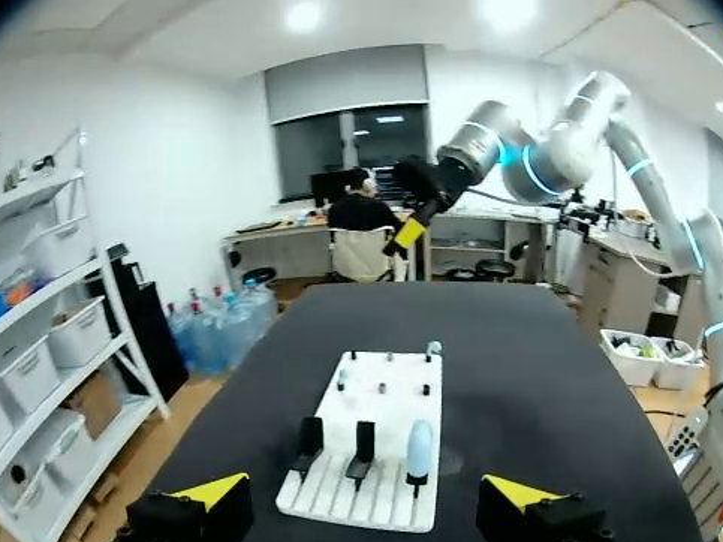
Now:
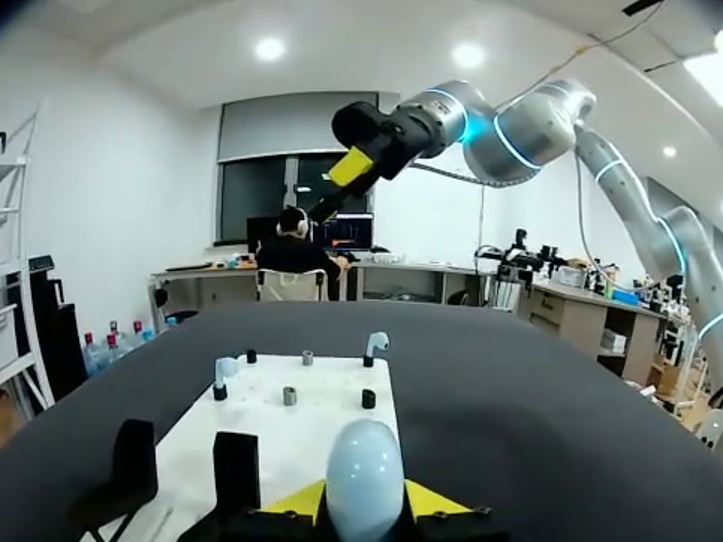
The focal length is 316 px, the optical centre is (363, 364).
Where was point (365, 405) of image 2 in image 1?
[425, 393]
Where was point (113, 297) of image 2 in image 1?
[188, 266]
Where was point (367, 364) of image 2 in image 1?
[427, 360]
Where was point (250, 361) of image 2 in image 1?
[353, 358]
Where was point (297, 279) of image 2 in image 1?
[366, 236]
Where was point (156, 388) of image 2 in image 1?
[292, 381]
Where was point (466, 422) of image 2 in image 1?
[482, 405]
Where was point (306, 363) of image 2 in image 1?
[389, 359]
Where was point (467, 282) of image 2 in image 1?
[529, 229]
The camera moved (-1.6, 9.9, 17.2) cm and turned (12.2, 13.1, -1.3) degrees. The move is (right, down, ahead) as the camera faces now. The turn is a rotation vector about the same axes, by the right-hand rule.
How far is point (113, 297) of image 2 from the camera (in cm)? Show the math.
Same point in image 1: (188, 266)
Lens distortion: too large to triangulate
Estimated depth ≈ 169.5 cm
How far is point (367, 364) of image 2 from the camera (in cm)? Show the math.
Same point in image 1: (427, 360)
Lens distortion: small
Without the rotation = (427, 360) rotated by (-12.2, -13.1, 1.3) degrees = (353, 428)
Disparity in y = 428 - 364 = 64 px
Pixels from centre = 428 - 364 = 64 px
Depth = (focal length × move down - pixels from centre × move ahead) / disparity = (316 × 9.9 - 64 × 17.2) / 64 = (3128.4 - 1100.8) / 64 = 2027.6 / 64 = 31.7 cm
